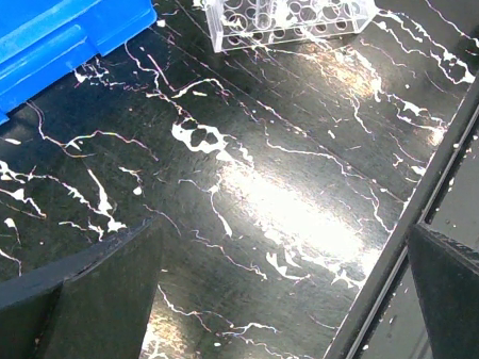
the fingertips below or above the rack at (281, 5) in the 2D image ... Below.
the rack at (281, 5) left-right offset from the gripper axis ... Left: 0.4 in.
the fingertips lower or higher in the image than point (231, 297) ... Higher.
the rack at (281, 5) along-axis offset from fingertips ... 10.3 in.
